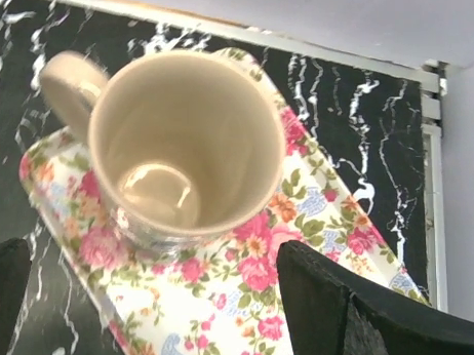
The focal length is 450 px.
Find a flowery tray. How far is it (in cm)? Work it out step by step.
Position in the image: (190, 309)
Opposite edges: (110, 328), (342, 182)
Apparent size = √((342 - 110)² + (328 - 182)²) = 274 px
True size ≈ 21.3 cm
Distance = focal length × true size / apparent size = 450 × 21.3 / 274 = 35.0 cm
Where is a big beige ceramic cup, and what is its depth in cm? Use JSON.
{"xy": [174, 122], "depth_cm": 28.1}
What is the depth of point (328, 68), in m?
0.41
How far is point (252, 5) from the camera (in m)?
0.40
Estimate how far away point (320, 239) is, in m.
0.36
